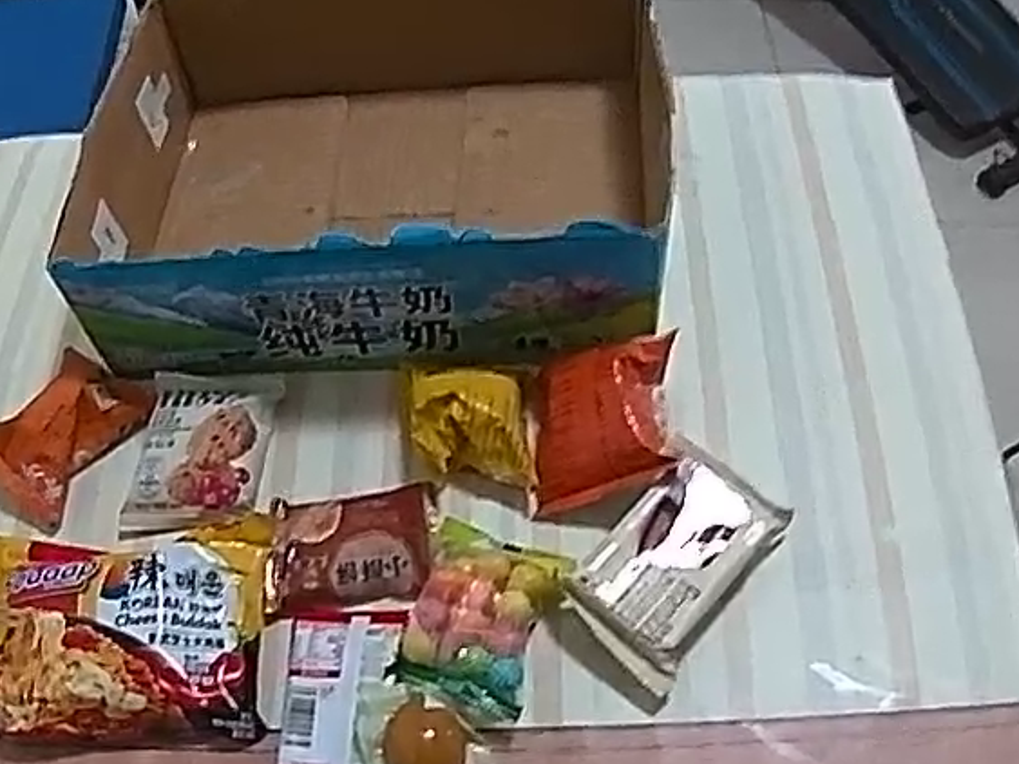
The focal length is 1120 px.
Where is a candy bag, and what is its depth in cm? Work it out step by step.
Position in the image: (605, 439)
Endpoints: (598, 345), (605, 497)
Span in pixels = √((605 - 598)² + (497 - 345)²) = 152 px
Real span ≈ 8.7 cm
Distance = focal length · real span / span in pixels = 1120 · 8.7 / 152 = 64.1 cm
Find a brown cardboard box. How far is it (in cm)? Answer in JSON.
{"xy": [373, 160], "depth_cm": 72.5}
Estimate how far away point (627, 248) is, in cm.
56.3
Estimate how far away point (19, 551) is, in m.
0.60
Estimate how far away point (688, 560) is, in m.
0.57
